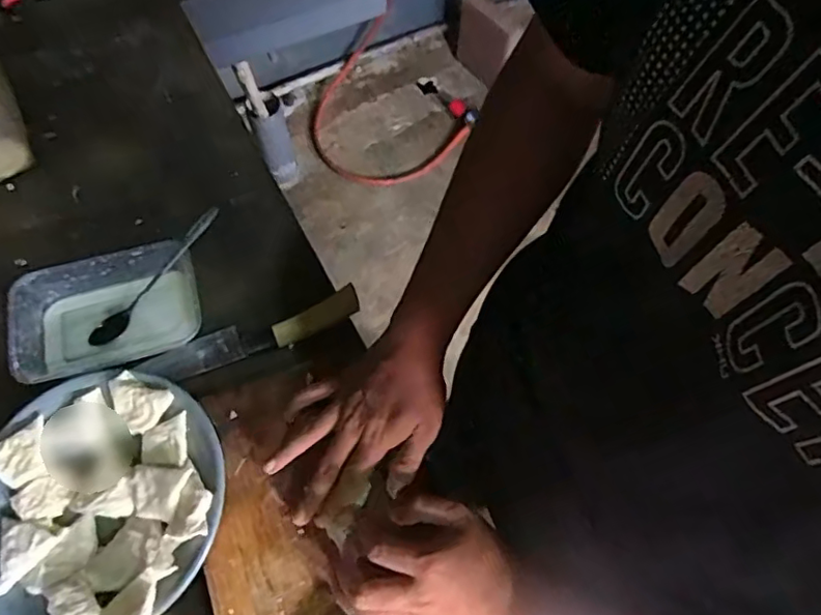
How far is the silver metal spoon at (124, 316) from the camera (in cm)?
60.1
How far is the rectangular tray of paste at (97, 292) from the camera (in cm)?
59.0
